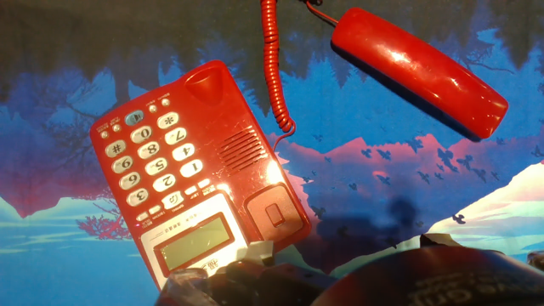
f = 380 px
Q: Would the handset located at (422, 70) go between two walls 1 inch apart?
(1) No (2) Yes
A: 1
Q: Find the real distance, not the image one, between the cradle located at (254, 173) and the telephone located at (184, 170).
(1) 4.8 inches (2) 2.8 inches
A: 2
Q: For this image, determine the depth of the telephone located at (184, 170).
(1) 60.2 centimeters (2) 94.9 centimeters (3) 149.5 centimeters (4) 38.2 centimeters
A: 4
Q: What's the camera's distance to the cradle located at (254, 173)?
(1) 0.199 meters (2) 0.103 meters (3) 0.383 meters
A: 3
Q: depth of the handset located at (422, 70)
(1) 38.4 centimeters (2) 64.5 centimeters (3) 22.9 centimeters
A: 1
